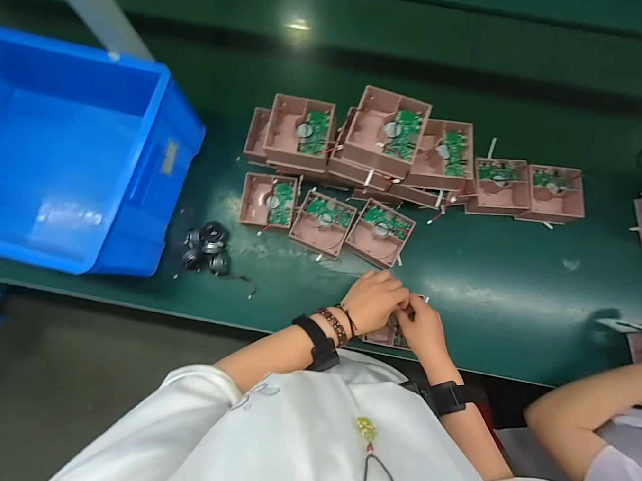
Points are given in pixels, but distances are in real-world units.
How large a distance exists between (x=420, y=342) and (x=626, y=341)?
0.454 metres

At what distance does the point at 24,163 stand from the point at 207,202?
41.7 centimetres

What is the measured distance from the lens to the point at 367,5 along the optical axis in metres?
0.765

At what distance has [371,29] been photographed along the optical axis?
0.801 meters

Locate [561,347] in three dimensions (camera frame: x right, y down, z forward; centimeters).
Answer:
(49.4, 22.0, 57.5)

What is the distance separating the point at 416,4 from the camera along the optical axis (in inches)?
28.95

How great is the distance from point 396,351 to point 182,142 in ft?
1.828

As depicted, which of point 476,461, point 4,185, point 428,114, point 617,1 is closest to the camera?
point 476,461

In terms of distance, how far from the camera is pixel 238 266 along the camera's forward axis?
555mm

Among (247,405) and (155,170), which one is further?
(155,170)

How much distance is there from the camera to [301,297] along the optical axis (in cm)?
54.9

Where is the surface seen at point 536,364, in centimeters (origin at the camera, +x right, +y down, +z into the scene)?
(44.6, 25.8, 57.9)

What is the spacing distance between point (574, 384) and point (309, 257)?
568 millimetres

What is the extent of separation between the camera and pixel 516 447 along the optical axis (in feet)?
2.188

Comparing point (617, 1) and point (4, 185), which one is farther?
point (617, 1)

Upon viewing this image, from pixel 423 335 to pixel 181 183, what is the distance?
0.531 meters

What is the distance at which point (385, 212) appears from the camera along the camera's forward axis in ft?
1.798

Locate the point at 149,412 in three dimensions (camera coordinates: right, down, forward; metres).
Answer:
(-0.144, 0.146, 0.237)

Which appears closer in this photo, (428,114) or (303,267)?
(428,114)

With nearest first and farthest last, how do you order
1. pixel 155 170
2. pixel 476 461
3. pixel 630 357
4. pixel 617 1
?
pixel 476 461 < pixel 155 170 < pixel 630 357 < pixel 617 1

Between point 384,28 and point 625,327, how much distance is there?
0.906 metres

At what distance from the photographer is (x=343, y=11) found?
0.781m

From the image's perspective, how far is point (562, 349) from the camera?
573mm
